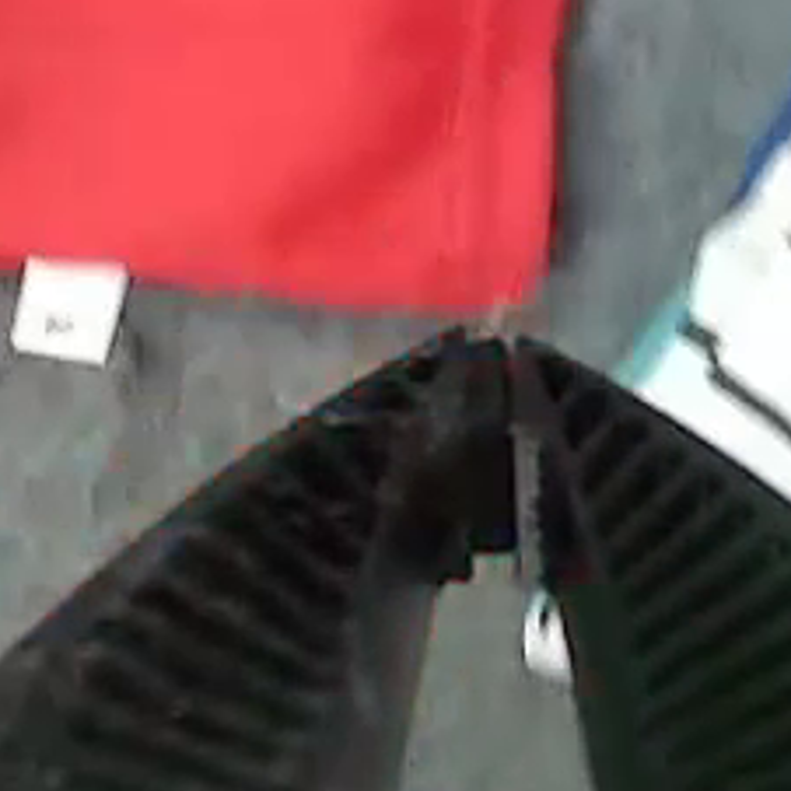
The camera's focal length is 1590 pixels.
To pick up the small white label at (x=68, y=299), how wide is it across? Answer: roughly 1.5 cm
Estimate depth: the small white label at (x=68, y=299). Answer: roughly 25.8 cm
